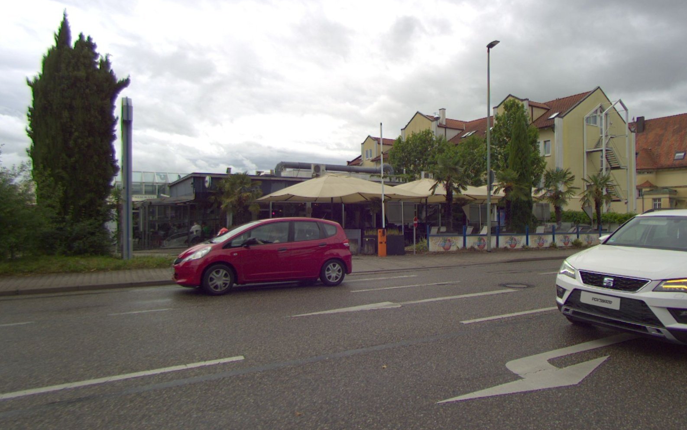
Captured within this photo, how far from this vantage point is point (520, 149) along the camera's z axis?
72.3ft

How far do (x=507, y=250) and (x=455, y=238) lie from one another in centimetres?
225

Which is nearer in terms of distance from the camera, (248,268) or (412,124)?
(248,268)

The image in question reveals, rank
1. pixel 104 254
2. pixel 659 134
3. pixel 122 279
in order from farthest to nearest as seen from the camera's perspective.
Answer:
pixel 659 134 → pixel 104 254 → pixel 122 279

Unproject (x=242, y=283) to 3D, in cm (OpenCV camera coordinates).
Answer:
(-207, 134, 887)

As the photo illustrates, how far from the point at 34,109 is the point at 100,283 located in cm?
690

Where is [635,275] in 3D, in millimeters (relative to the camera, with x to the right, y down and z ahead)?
(3245, 646, 4649)

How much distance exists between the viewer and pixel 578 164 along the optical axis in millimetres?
41351

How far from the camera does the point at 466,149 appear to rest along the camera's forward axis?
41.0 metres

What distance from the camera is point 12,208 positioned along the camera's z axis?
10541 millimetres

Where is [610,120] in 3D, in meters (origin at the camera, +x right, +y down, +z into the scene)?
(28.51, -9.67, 44.43)

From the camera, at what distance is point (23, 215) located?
11726 mm

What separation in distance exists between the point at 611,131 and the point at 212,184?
132ft

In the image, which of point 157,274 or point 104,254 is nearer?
point 157,274

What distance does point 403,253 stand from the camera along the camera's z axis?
15892mm

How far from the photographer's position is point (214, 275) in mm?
8425

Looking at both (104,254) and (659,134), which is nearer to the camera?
(104,254)

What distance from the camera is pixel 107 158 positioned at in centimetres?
1419

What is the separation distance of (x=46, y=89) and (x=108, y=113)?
1682 mm

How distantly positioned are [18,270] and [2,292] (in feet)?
7.62

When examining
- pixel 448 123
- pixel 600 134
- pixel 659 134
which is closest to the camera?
pixel 600 134

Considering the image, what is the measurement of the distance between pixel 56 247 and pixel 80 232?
724mm

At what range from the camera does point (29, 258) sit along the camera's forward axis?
11080 millimetres
